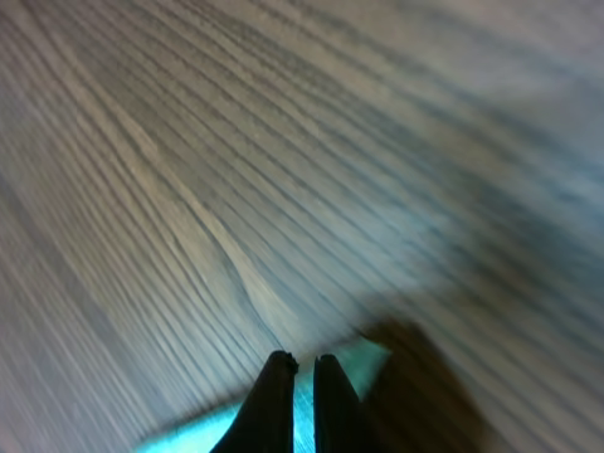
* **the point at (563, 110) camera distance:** 11.5 centimeters.
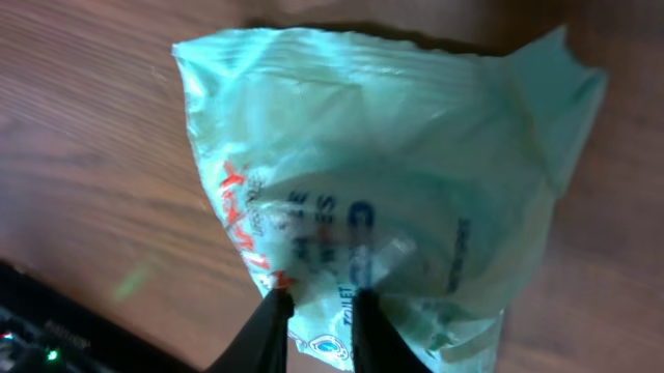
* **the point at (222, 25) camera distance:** 8.3 centimeters.
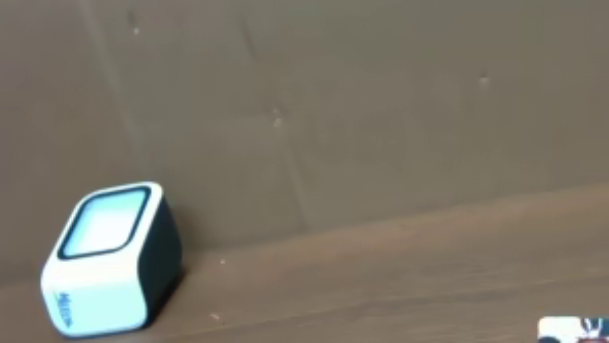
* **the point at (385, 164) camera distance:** 61.5 centimeters.
